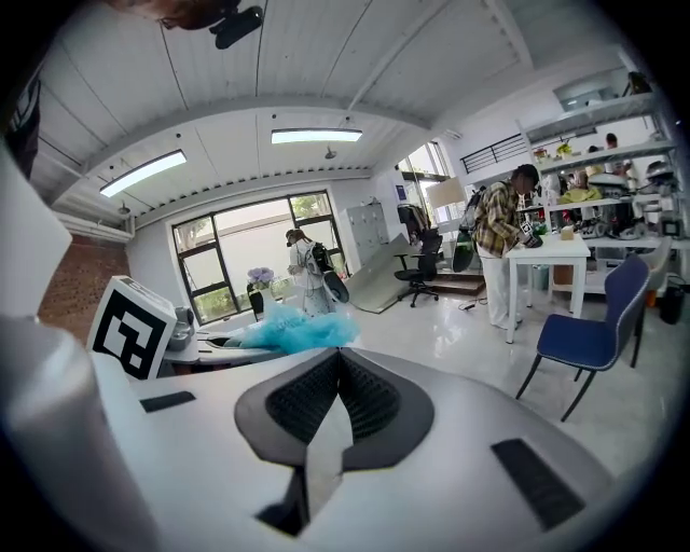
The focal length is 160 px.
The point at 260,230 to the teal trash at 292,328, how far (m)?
Looks like 3.590 m.
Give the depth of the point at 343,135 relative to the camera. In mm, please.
1774 mm.
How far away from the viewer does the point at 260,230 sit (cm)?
Estimated at 324.2 cm.
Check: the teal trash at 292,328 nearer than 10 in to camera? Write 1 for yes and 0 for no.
1
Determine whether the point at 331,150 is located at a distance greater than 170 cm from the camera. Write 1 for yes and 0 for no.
1
